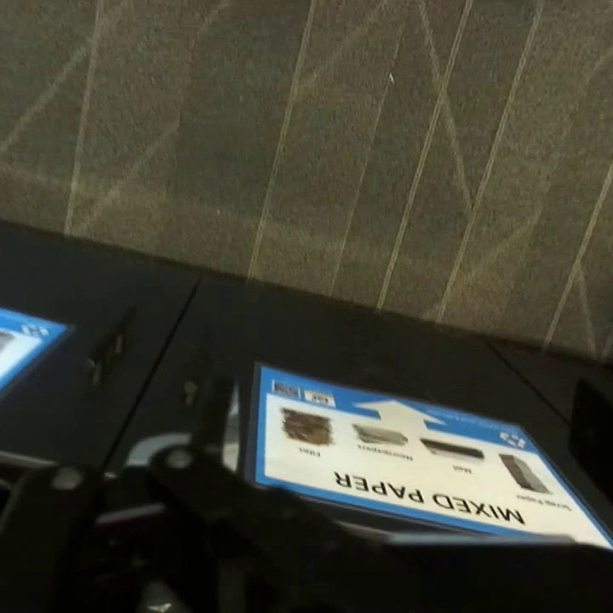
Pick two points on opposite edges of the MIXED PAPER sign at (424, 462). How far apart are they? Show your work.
Actual size ~ 28.5 cm
Opposite edges: (253, 422), (583, 501)
Apparent size = sqrt((583 - 253)**2 + (501 - 422)**2) = 339 px
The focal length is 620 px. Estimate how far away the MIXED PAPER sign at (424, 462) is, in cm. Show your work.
Depth = focal length * actual size / apparent size = 620 * 28.5 / 339 = 52.1 cm
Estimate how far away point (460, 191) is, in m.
1.035
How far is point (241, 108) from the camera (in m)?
0.987
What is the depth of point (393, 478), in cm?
48.5
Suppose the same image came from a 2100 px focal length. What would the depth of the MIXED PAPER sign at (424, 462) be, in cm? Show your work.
Depth = focal length * actual size / apparent size = 2100 * 28.5 / 339 = 176.5 cm
